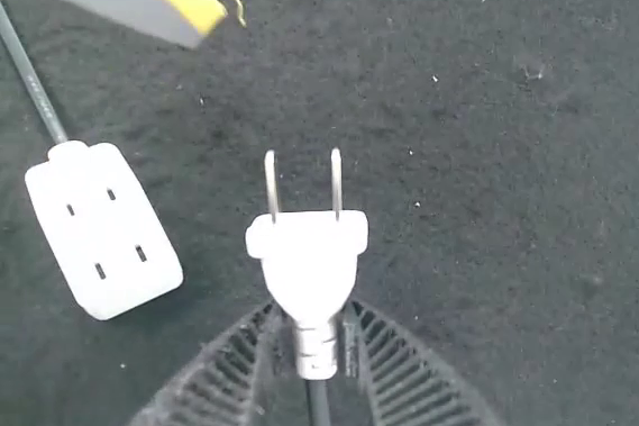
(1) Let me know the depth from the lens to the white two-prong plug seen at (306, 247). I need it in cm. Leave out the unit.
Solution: 10.9
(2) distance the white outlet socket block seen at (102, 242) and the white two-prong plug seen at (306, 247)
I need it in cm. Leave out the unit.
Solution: 7.7
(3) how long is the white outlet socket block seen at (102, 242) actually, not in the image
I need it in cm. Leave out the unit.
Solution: 5.6
